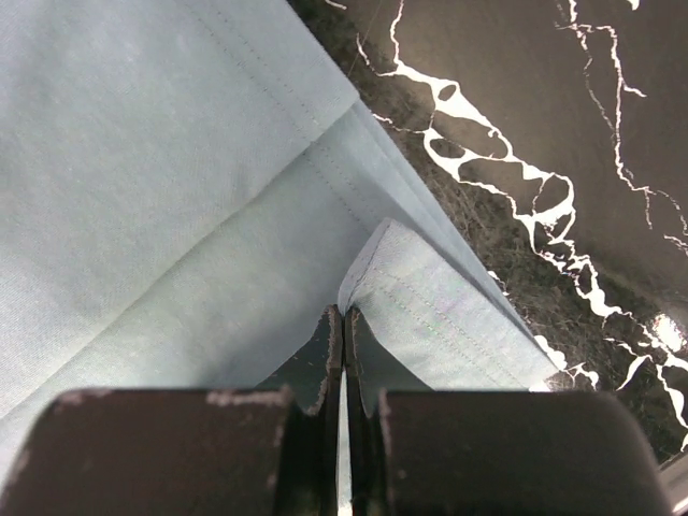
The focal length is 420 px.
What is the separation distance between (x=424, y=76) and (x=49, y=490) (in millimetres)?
152

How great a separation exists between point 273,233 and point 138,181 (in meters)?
0.050

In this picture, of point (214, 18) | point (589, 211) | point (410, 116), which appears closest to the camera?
point (214, 18)

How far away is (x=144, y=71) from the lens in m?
0.129

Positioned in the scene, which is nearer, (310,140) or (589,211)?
(310,140)

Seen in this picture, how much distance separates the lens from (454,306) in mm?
169

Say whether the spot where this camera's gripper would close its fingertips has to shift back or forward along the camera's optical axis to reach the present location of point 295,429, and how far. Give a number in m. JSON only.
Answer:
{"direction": "back", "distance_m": 0.107}

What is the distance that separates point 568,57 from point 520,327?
0.367ft

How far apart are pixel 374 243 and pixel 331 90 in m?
0.054

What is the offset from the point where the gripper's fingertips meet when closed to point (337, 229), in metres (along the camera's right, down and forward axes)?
(-0.003, -0.032, 0.014)

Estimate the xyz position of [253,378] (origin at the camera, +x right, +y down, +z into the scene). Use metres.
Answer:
(-0.042, 0.051, 0.186)

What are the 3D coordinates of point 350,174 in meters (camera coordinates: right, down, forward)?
(0.001, -0.033, 0.156)

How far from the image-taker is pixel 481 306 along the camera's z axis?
0.172 m

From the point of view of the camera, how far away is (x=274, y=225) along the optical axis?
0.522 feet

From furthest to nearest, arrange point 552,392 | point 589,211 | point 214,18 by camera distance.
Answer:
point 589,211 → point 214,18 → point 552,392

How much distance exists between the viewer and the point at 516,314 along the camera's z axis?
19.1 cm

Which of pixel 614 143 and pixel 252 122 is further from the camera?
pixel 614 143

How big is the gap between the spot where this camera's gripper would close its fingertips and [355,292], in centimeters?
1.0

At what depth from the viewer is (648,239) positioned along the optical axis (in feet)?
0.614

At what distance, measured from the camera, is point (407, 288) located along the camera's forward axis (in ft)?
0.529

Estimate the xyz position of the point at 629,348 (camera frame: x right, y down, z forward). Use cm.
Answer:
(14.2, 4.3, 21.0)

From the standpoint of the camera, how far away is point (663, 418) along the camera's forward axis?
0.765ft

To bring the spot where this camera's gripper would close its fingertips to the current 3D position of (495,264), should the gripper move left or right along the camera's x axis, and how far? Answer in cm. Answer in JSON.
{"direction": "right", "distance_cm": 6.5}

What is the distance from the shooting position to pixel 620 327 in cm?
20.4

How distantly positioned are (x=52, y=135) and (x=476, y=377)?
0.182m

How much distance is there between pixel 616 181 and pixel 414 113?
0.304 ft

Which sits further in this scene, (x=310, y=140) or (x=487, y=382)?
(x=487, y=382)
